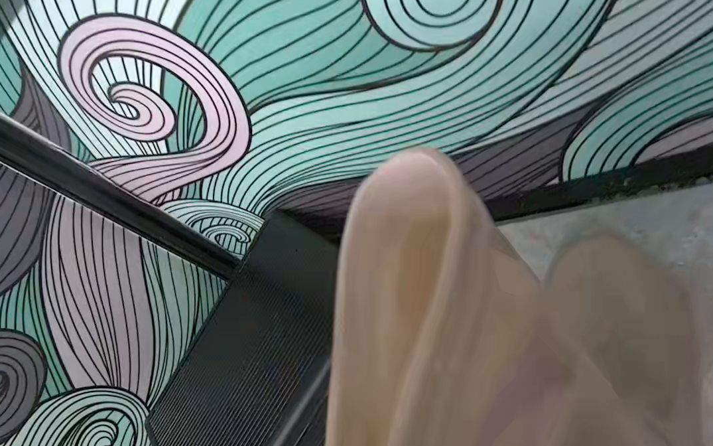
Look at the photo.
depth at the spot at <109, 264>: 20.7 inches
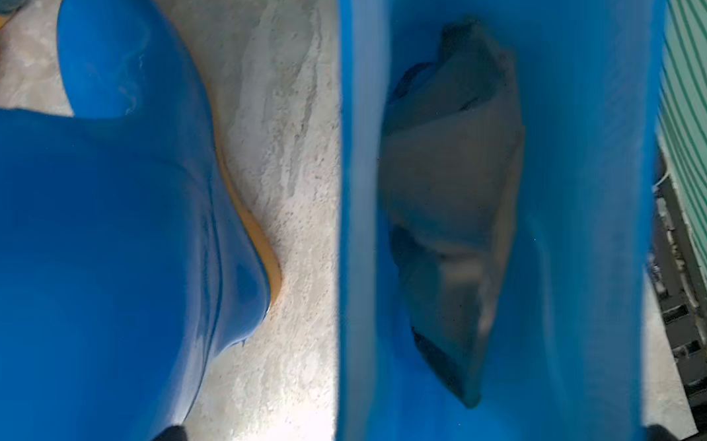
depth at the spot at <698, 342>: 13.6 inches
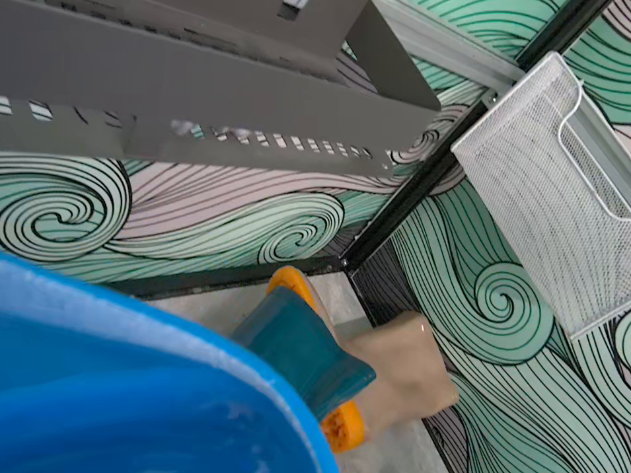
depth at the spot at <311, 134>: 10.4 inches
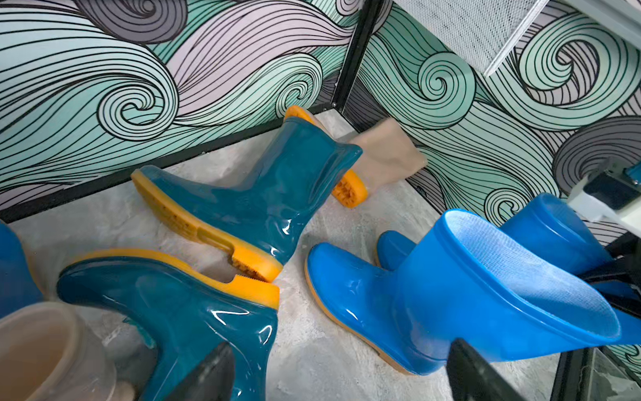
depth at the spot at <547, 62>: 16.9 inches
